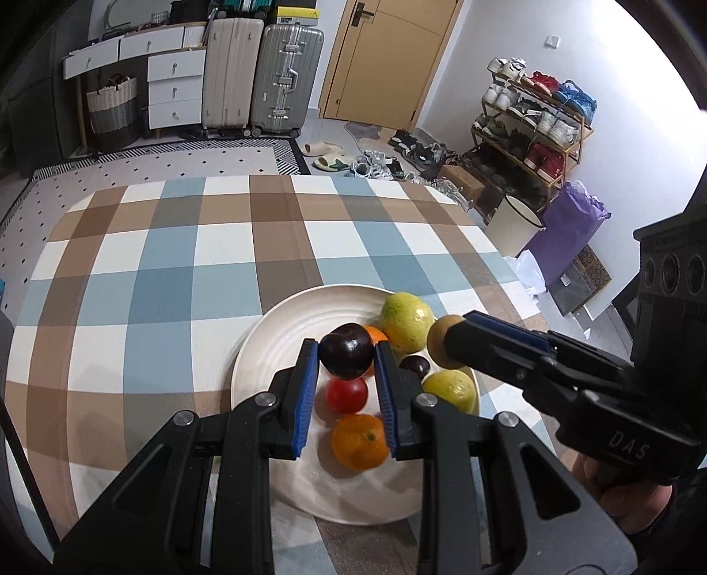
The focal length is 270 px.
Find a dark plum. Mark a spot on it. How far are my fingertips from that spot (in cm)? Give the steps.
Where the fingertips would meet: pixel (346, 348), depth ≈ 13.1 cm
Dark plum: pixel (347, 348), depth ≈ 11.6 cm
Forward = object depth - fingertip depth = 11.6 - 13.1 = -1.5 cm
Right of the fingertips ≈ 0.1 cm
Down from the fingertips ≈ -0.4 cm
Straight-line distance = √(forward² + right² + down²) = √((-1.5)² + 0.1² + (-0.4)²) = 1.6 cm
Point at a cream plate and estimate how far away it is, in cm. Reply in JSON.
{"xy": [386, 494], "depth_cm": 14.9}
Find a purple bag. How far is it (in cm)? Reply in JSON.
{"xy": [575, 214], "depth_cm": 90.6}
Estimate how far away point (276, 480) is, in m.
0.132
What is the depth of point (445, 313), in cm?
29.2
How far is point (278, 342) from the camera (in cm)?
20.6
